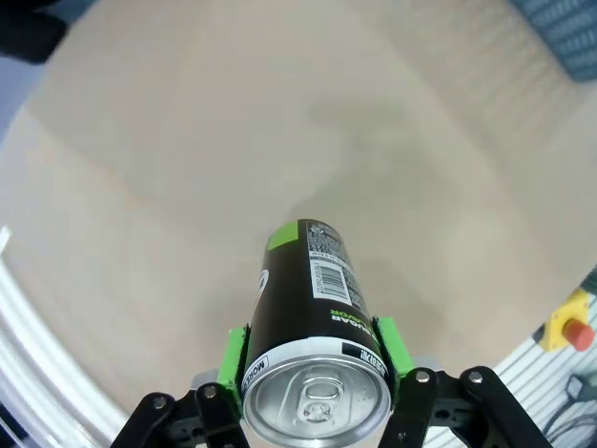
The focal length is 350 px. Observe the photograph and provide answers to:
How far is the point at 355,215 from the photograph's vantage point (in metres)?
0.290

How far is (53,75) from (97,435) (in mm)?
466

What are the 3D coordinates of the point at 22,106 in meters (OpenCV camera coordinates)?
(-0.330, -0.143, 0.303)

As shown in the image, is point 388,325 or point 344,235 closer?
point 388,325

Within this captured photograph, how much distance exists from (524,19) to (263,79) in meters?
0.262

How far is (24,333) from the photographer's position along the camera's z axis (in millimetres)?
346

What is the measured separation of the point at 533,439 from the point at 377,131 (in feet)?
0.835

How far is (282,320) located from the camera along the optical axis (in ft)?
0.393

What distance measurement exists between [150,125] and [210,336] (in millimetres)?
210

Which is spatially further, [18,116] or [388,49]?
[18,116]

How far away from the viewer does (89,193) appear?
310mm

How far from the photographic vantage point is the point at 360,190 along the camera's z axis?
0.287 metres

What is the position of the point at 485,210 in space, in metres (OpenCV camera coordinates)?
(0.167, -0.013, 0.279)

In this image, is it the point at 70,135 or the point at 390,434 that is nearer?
the point at 390,434

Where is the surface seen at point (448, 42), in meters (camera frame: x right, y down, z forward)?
(0.133, -0.161, 0.258)

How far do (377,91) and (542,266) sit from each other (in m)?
0.231

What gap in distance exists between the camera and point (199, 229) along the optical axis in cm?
30.4

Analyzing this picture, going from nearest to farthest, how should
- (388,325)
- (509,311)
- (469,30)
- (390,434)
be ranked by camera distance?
(390,434)
(388,325)
(469,30)
(509,311)

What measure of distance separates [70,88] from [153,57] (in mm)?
108

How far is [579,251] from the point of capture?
0.274 m

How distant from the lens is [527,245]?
0.279 meters

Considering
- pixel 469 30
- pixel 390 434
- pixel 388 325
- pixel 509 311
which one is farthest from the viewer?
pixel 509 311

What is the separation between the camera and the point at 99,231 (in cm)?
31.5
